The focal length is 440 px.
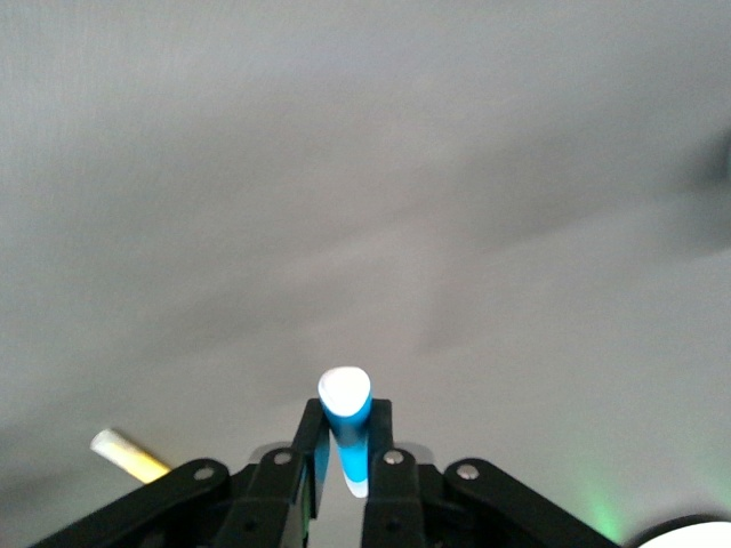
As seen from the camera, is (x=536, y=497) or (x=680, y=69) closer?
(x=536, y=497)

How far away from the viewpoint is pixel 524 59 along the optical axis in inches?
8.33

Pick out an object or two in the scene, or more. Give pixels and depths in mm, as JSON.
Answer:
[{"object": "marker", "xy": [345, 426], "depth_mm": 134}]

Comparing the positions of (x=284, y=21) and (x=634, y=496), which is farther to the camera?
(x=634, y=496)

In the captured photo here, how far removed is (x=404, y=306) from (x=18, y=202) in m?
0.223

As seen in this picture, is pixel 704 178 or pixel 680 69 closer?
pixel 680 69

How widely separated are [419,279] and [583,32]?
0.508 ft

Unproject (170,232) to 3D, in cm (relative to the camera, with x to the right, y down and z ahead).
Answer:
(-11.0, -2.4, 24.5)

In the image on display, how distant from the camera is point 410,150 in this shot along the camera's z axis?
0.232m

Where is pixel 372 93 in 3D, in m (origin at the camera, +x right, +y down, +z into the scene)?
(0.002, -0.089, 0.214)

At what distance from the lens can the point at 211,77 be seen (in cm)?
20.3

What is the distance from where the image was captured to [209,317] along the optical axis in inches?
11.09

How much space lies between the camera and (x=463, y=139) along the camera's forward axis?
0.232 m

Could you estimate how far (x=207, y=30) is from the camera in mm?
192

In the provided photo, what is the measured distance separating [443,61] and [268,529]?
20.3 centimetres

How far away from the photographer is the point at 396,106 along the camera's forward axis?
0.219 metres

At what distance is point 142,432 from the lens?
0.338m

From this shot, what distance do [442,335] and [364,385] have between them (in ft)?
0.621
